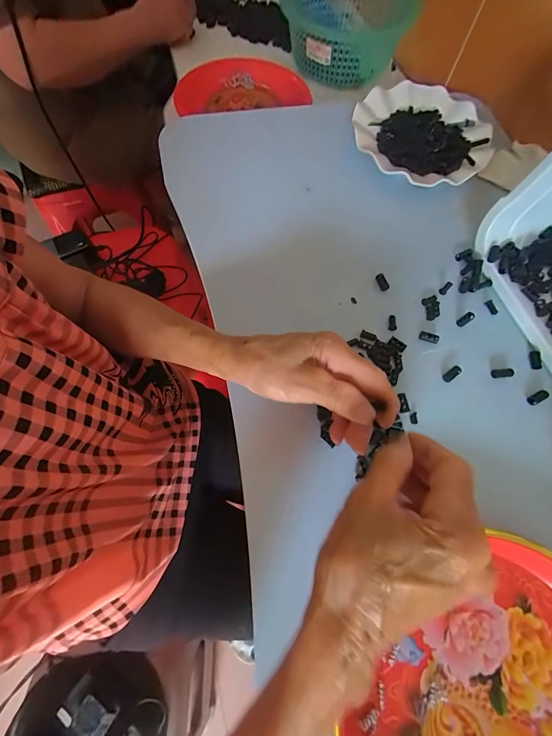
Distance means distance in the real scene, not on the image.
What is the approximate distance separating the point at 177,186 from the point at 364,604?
0.636 metres

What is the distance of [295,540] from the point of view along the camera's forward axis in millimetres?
273

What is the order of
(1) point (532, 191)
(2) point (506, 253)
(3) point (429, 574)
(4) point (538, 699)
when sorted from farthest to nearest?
(2) point (506, 253) → (1) point (532, 191) → (4) point (538, 699) → (3) point (429, 574)

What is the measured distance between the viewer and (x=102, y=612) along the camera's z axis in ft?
1.043

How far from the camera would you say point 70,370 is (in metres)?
0.218

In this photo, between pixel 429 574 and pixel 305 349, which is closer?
pixel 429 574

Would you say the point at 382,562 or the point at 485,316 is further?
the point at 485,316

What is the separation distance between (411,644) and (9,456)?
294mm

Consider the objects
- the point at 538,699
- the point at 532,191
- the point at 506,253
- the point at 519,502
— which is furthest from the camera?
the point at 506,253

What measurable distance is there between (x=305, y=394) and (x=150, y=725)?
64.8cm

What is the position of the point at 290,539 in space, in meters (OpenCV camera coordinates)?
(0.013, 0.155, 0.273)

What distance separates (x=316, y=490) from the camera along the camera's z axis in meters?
0.279

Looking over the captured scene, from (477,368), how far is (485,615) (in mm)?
206

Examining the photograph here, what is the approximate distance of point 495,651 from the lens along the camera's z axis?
0.219 metres

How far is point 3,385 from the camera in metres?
0.173

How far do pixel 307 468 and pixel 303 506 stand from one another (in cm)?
3.4

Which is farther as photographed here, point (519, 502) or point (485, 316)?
point (485, 316)

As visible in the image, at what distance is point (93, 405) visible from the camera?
0.788 ft

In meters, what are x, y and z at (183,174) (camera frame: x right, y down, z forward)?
(-0.160, -0.336, 0.524)

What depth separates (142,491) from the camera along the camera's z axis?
0.317 metres

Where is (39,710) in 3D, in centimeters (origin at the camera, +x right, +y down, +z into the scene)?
(-37.2, 53.8, 47.4)

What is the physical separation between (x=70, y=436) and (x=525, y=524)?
0.368 metres

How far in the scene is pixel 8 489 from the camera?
0.169m
